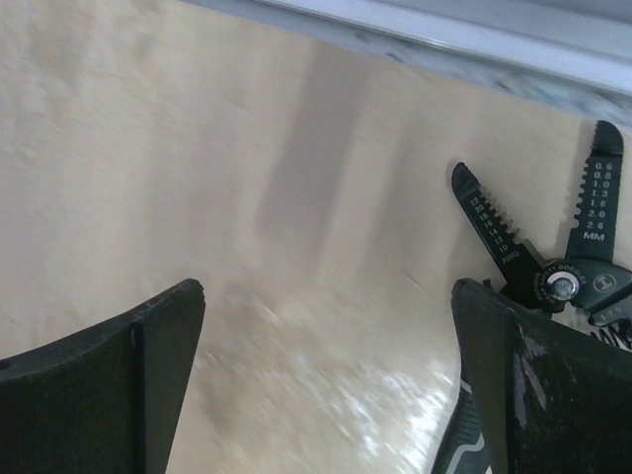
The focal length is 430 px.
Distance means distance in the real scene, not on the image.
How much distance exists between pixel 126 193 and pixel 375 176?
0.125m

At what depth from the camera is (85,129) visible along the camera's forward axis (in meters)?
0.216

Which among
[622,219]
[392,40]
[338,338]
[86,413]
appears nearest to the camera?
[86,413]

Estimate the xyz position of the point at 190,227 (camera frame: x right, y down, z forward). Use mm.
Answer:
(-57, -4, 197)

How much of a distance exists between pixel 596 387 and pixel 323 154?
12.1 cm

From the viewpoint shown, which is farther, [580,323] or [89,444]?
[580,323]

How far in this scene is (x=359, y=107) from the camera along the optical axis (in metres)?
0.158

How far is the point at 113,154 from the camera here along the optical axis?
21.1 centimetres

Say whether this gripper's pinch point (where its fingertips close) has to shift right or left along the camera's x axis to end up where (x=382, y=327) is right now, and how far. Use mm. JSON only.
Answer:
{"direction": "right", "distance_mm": 22}

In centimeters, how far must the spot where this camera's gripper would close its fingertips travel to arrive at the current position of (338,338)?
3.4

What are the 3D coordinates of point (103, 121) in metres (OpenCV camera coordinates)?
(-0.102, -0.055, 0.211)

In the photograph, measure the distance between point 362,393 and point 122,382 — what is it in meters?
0.105

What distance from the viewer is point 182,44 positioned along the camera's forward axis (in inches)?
7.34

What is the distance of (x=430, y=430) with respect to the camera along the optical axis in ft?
0.534

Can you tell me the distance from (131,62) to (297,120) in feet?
0.293

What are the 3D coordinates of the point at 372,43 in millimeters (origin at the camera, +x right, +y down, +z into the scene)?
(21, -70, 156)

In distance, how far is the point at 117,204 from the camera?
0.702 ft

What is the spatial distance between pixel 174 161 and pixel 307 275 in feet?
0.265

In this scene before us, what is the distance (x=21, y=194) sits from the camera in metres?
0.243

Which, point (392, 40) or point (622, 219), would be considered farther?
point (392, 40)

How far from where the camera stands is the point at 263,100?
0.570 feet

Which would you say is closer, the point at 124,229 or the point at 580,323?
the point at 580,323

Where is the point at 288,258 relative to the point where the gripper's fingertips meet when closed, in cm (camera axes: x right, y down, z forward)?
(-1.5, -0.9, 2.9)

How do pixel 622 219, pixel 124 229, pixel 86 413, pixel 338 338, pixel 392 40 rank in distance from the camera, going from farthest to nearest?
pixel 124 229 → pixel 338 338 → pixel 392 40 → pixel 622 219 → pixel 86 413

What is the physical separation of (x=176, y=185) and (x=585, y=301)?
168mm

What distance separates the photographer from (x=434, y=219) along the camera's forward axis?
152 millimetres

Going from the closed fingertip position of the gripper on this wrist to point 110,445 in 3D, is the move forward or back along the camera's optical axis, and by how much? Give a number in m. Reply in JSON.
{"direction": "back", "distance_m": 0.061}
